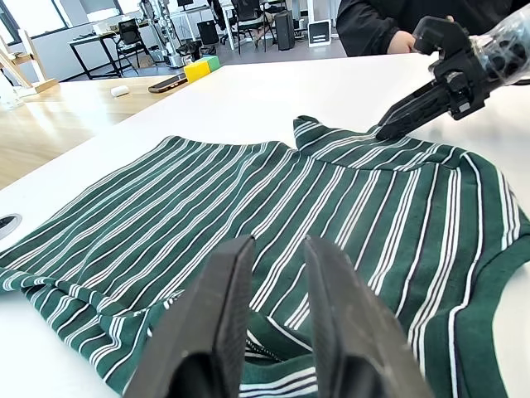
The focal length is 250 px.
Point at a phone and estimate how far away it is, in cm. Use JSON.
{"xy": [172, 81], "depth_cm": 70.6}
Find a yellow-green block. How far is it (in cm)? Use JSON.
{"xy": [200, 68], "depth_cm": 70.6}
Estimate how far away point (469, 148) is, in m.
0.267
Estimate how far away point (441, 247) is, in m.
0.184
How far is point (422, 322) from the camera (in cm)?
15.2
